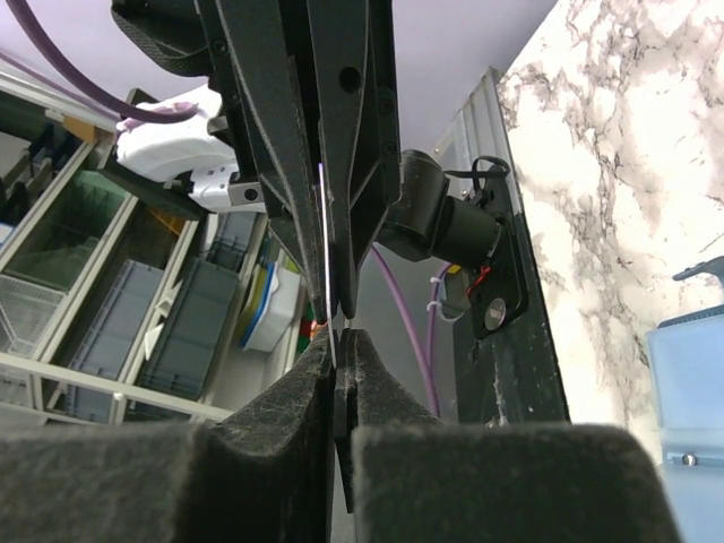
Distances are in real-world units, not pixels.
A straight line from pixel column 583, row 333 to pixel column 204, row 136 would be 31.9cm long.
From the viewpoint of this photo, pixel column 204, row 136 is 38.2cm away.
From the look of it, pixel column 708, row 283 is 27.0cm from the camera.
Pixel column 249, row 252 appears at a camera distance of 249.9cm.
In the depth comparison of pixel column 583, row 333 and pixel column 52, row 207, the closer one is pixel column 583, row 333.
The camera depth at pixel column 433, row 292 is 58.2cm.
